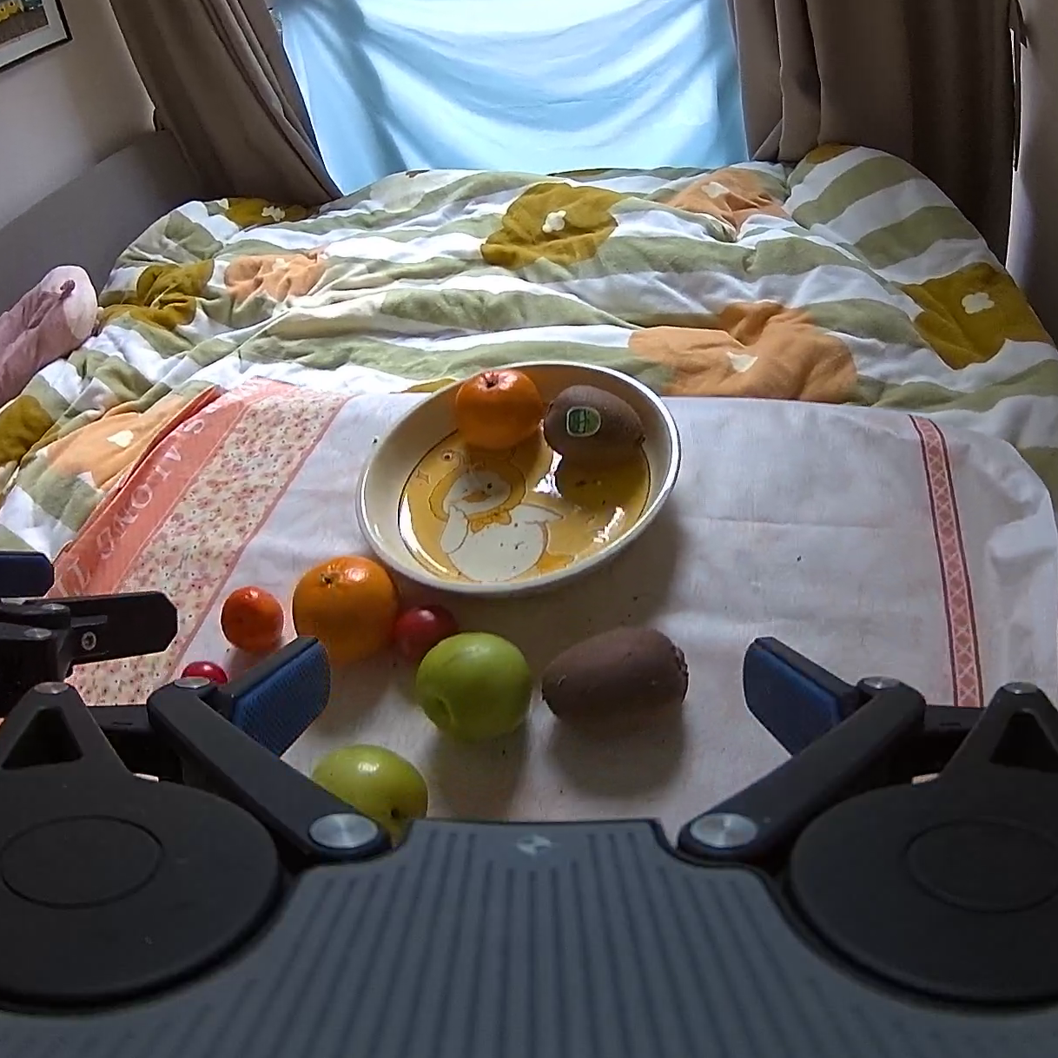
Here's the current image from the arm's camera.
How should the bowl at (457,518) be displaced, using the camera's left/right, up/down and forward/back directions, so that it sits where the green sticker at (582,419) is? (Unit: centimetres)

Right 8 cm, up 6 cm, back 2 cm.

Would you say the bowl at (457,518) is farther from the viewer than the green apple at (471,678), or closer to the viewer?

Farther.

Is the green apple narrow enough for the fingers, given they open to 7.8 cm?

Yes.

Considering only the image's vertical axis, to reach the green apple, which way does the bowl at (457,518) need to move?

Down.

